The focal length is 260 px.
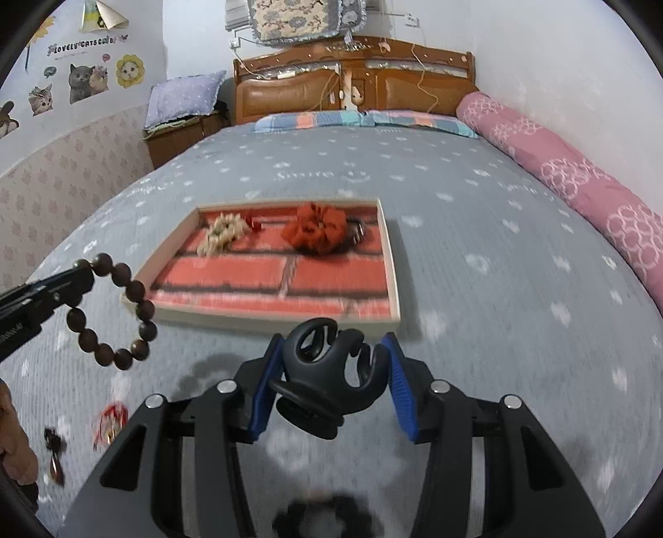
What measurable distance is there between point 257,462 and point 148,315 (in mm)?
151

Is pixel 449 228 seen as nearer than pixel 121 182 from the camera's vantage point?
Yes

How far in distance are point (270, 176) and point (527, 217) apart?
2.027ft

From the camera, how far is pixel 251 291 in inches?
11.45

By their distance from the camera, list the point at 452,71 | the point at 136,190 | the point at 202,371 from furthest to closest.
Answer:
the point at 452,71 → the point at 136,190 → the point at 202,371

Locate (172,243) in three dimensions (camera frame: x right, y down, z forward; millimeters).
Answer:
(-257, -46, 352)

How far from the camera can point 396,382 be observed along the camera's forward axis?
88mm

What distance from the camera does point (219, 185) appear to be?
1.981 feet

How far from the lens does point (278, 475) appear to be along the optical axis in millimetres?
142

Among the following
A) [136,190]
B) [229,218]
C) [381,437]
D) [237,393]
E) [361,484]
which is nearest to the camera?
[237,393]

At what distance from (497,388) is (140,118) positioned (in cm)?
239.1

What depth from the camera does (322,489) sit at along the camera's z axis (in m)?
0.134

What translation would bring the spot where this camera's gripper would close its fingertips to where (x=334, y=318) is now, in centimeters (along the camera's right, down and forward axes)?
(0.1, 0.5, 9.1)

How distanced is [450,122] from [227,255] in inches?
55.92

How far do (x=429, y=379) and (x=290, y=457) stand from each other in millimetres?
144

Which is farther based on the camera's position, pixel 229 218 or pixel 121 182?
pixel 121 182

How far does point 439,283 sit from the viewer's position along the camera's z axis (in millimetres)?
290

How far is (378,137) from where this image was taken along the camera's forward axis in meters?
0.973

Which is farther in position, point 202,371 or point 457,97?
point 457,97

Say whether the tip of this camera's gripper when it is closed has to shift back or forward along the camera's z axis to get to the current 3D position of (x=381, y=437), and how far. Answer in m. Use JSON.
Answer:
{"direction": "forward", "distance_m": 0.035}

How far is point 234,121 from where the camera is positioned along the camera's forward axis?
1600mm

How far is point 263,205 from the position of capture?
0.408m

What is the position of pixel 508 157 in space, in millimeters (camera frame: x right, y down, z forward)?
(779, -503, 848)

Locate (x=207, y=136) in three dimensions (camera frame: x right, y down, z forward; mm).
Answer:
(-881, -952, 1463)

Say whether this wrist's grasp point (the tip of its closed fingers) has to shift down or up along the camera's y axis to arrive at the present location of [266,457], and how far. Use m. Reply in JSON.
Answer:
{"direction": "down", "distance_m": 0.107}

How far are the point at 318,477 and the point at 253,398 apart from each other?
0.134 metres

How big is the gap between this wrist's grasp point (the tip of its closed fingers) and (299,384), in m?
0.049
